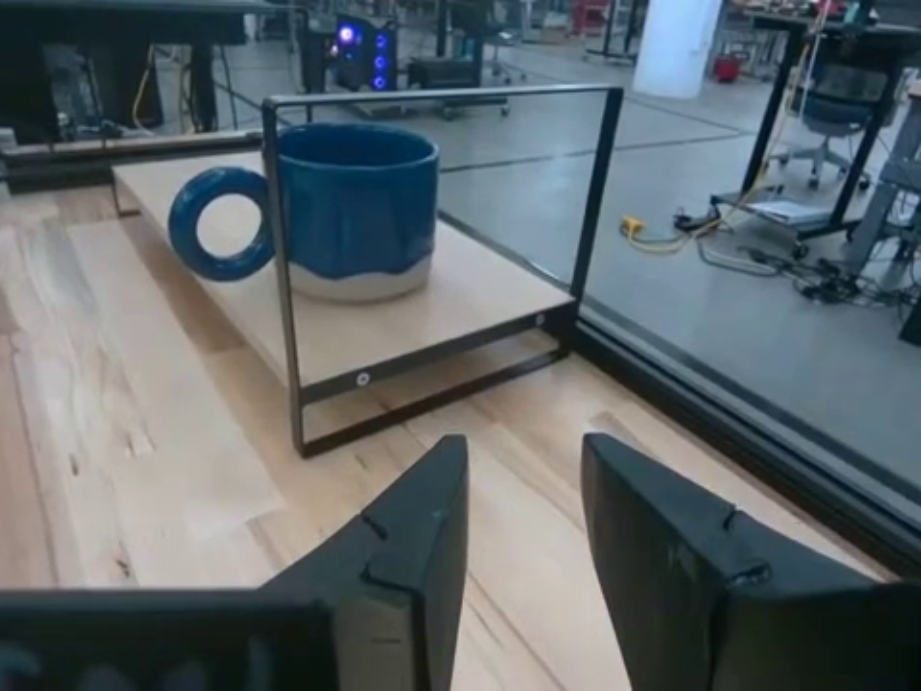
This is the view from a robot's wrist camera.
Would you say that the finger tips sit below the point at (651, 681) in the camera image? no
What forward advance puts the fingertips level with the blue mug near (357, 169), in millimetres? about 261 mm
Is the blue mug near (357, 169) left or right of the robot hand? left
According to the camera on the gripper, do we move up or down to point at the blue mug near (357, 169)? up
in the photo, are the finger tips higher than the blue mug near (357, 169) no
